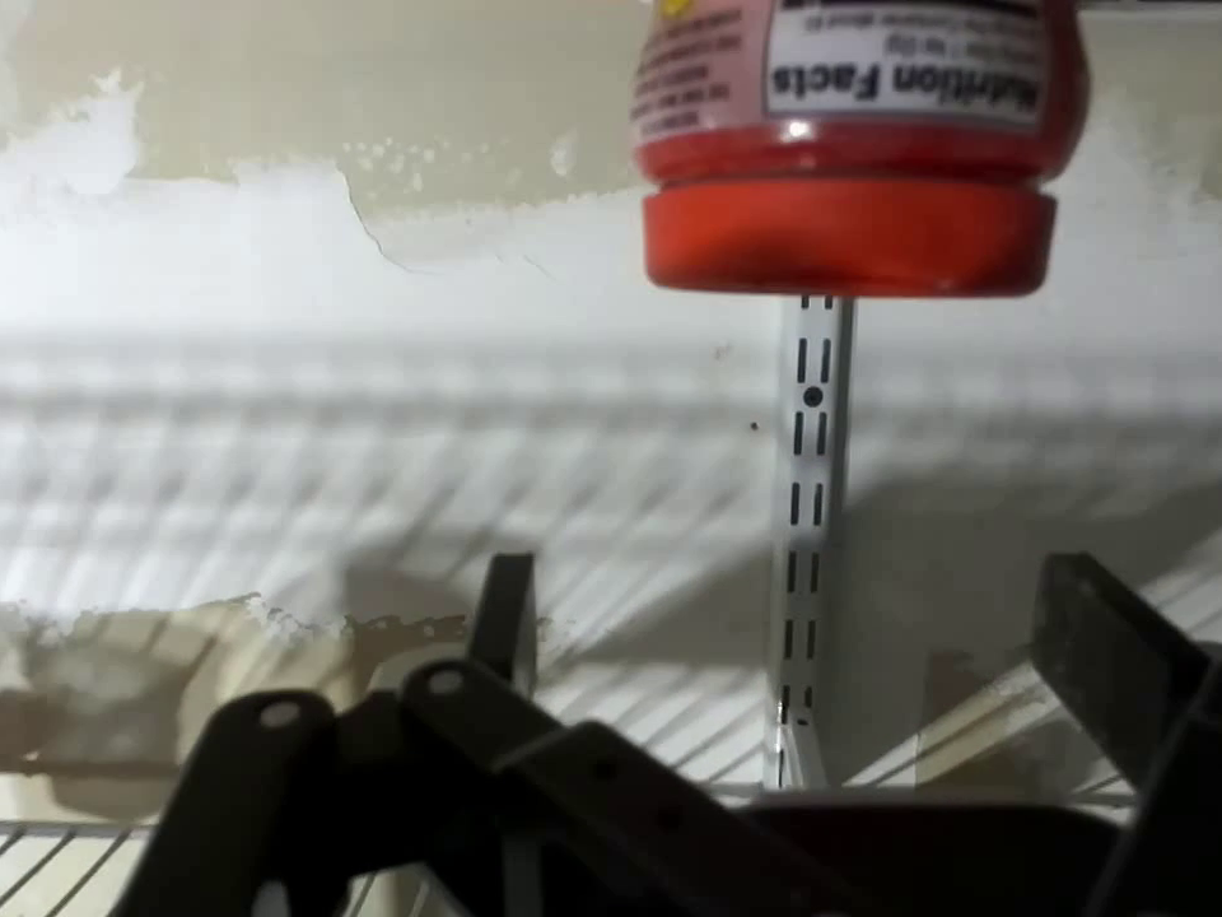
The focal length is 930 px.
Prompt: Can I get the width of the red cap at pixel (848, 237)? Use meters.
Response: 0.016 m

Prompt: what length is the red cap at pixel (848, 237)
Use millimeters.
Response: 59 mm

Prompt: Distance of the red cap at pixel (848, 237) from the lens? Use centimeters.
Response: 12.5 cm

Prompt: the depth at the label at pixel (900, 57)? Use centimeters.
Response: 11.7 cm

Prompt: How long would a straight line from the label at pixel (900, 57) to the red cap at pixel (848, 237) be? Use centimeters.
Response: 2.3 cm

